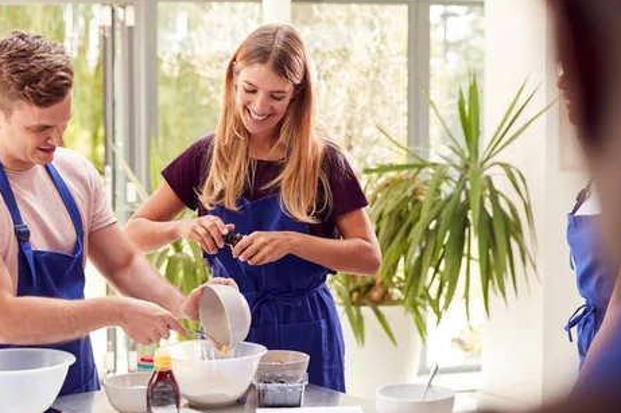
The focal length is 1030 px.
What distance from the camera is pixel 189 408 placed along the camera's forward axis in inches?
91.5

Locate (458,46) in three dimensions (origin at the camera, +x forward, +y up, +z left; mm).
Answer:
(6184, 957, -885)

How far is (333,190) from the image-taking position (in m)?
2.93

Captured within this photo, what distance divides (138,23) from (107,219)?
129 inches

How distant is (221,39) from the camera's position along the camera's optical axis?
5.82 m

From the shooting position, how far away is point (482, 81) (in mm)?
6239

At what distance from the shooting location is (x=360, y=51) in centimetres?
601

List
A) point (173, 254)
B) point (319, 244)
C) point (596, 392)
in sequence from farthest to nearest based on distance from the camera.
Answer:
point (173, 254)
point (319, 244)
point (596, 392)

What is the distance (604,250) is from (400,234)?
4.93 metres

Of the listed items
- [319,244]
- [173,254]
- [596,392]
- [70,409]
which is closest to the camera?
[596,392]

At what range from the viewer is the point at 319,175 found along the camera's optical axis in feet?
9.57

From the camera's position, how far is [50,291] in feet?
7.91

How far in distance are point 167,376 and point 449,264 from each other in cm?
312

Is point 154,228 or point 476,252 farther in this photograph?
point 476,252

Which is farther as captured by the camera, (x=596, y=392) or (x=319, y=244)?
(x=319, y=244)

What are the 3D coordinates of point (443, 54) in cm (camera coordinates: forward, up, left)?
(618, 91, -80)

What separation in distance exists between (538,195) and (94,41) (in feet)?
8.42

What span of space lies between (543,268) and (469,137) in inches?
29.9

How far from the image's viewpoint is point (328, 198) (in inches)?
115

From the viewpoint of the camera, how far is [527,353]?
17.0 feet

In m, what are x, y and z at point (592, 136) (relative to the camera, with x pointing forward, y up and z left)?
(0.27, 0.02, -0.07)

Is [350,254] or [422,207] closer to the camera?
[350,254]

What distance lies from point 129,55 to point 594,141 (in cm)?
568
